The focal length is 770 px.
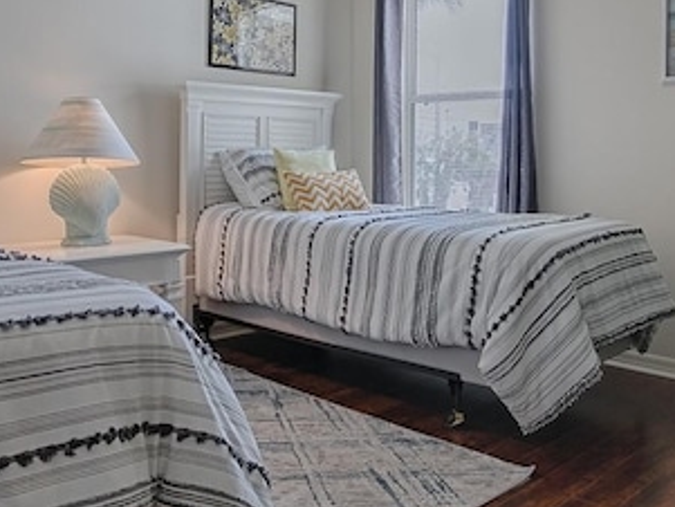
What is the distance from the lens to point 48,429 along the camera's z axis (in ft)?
4.67

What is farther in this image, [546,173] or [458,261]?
[546,173]

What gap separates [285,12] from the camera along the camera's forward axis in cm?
458

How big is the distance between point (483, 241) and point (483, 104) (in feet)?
5.68

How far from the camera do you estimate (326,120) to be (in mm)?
4765

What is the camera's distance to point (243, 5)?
171 inches

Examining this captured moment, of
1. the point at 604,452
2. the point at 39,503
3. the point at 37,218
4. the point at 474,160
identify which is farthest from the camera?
the point at 474,160

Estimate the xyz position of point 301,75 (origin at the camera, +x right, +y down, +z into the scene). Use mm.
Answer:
(-228, -1127, 4768)

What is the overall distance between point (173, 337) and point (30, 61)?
245 centimetres

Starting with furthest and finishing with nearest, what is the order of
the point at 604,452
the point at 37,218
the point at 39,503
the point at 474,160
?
the point at 474,160, the point at 37,218, the point at 604,452, the point at 39,503

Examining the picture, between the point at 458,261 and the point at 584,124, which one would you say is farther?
the point at 584,124

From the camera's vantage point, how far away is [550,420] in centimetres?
272

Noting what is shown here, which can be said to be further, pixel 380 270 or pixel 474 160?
pixel 474 160

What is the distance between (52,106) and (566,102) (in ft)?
8.46

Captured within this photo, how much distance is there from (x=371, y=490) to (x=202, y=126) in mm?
2310

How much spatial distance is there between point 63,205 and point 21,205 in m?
0.34

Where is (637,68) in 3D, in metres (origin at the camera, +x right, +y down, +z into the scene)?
(1.45, -0.90, 3.71)

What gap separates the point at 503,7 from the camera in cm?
423

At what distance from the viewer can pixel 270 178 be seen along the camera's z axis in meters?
4.06

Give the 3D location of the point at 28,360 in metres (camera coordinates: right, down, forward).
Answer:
(-0.56, 0.19, 1.42)

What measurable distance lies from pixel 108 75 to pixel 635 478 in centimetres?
292

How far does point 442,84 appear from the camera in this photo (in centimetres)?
459

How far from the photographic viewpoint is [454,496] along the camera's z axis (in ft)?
7.88
